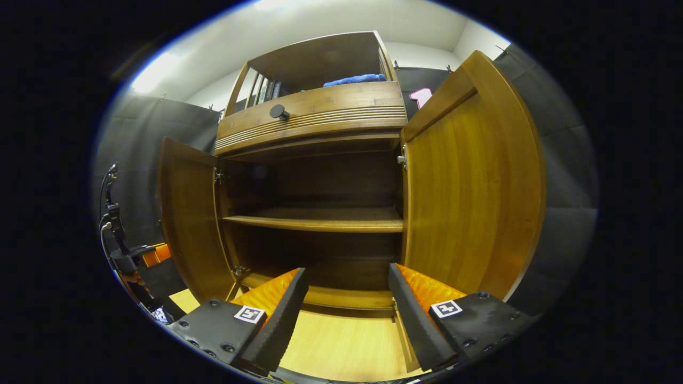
### How far is the blue cloth seen at (355, 80) from me, looking through this camera? Round it.
37cm

### Give me the depth of the black knob seen at (277, 111). Round it.
35cm

### If I drew a straight line from the blue cloth seen at (355, 80) to the wooden shoe cabinet seen at (312, 115), how long would it be? Round it.
18cm

### The surface at (278, 74) and the wooden shoe cabinet seen at (312, 115): which is further from the camera?
the surface at (278, 74)

### For this image, determine the depth of the surface at (264, 140). Round it.
40cm

### Is the surface at (385, 129) set back farther from the camera than the surface at (276, 211)? True or false?
false

### depth check: the surface at (378, 158) vs the surface at (463, 193), which is farther
the surface at (378, 158)

### Tell me the distance from the camera to the surface at (407, 196). Round it.
33cm

